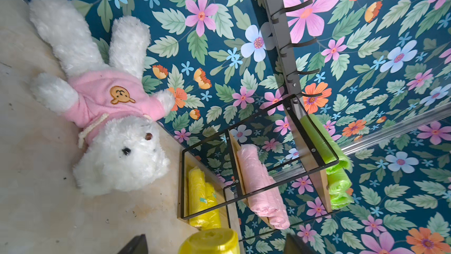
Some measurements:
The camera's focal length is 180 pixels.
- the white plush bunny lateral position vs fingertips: 18.8 centimetres to the left.
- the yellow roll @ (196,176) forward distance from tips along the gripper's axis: 35.2 centimetres.
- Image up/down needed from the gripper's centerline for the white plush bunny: Up.
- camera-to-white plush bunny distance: 28.4 centimetres.
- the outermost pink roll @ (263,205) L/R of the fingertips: Right.
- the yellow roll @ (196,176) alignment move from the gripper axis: 6.4 centimetres to the left and 21.8 centimetres down.
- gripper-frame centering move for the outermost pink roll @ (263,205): 9.5 centimetres to the right and 19.4 centimetres down.
